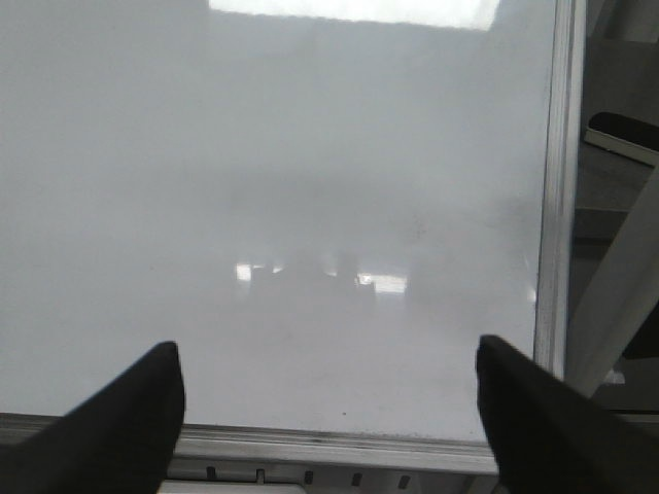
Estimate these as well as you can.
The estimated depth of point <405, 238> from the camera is 0.315 m.
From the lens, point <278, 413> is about 0.309 m away.
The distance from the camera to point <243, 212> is 0.309 m.
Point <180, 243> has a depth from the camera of 0.306 m.
